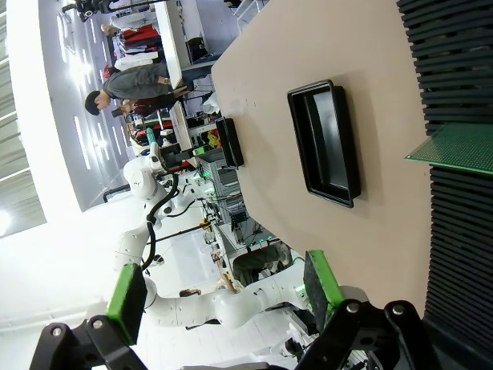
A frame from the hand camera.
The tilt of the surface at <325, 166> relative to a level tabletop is 6 degrees.
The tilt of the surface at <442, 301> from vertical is 88 degrees.
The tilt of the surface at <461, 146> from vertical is 11 degrees.
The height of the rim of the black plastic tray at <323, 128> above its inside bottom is 1 in.
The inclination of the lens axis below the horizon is 15 degrees.
